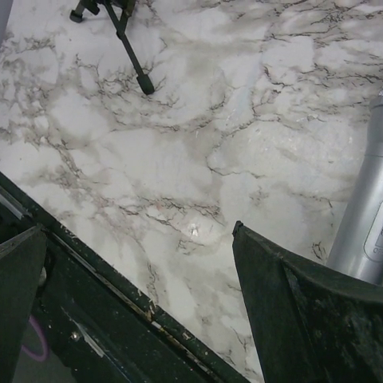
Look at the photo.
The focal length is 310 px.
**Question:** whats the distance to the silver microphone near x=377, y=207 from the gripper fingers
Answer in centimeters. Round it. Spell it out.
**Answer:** Fourteen centimetres

